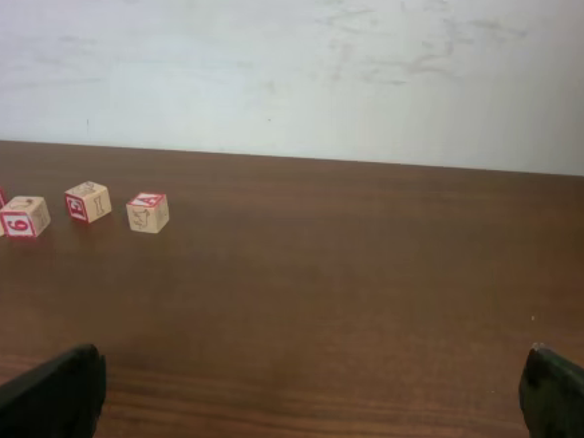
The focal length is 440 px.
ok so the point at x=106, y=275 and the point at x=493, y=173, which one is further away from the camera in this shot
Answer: The point at x=493, y=173.
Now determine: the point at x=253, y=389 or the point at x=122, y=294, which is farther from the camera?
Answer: The point at x=122, y=294.
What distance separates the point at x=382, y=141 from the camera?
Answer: 60.8 cm.
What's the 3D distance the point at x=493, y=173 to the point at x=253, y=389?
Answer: 47.3 cm.
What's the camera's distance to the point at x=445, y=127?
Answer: 58.9 cm.
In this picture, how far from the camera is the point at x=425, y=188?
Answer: 55.9 cm.
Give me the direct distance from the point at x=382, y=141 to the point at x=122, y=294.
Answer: 39.8 cm.
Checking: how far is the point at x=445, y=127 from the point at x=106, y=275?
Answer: 46.0 cm.
